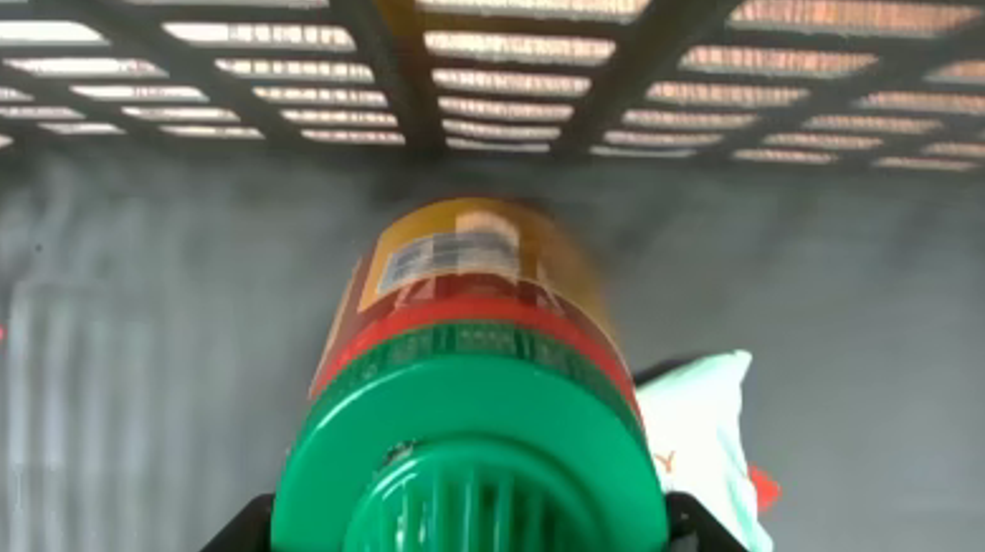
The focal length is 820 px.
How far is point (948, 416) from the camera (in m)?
0.235
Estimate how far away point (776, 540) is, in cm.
24.0
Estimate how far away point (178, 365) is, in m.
0.238
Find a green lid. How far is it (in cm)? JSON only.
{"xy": [469, 502], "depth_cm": 7.3}
